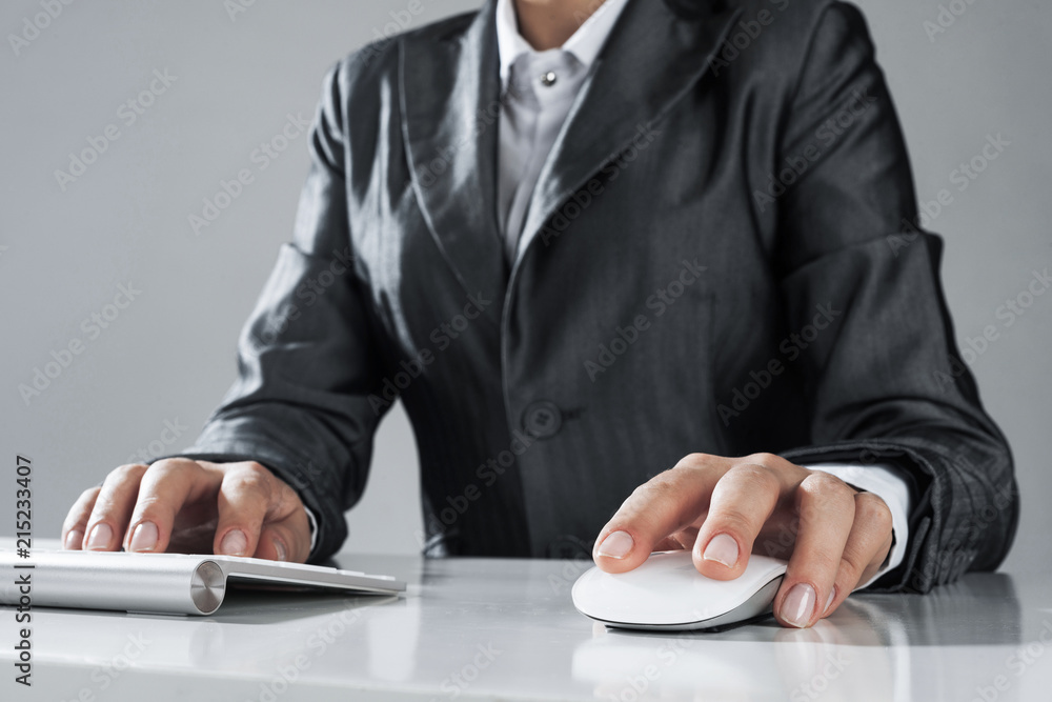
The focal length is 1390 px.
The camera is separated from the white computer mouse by 49.3 cm.
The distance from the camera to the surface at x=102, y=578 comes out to 50.5 cm.
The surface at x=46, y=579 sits 50.9 cm from the camera.
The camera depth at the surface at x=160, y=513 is 60.9 cm.
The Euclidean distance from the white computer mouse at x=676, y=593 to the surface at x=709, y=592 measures 1.1 cm.
